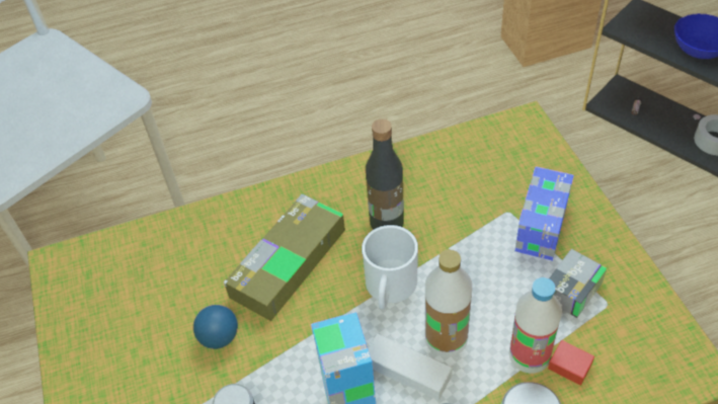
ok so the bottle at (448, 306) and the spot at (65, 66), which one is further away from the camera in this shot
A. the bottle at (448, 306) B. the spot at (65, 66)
B
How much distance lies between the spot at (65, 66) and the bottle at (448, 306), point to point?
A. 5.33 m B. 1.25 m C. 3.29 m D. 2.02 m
B
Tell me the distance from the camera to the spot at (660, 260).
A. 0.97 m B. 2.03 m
B
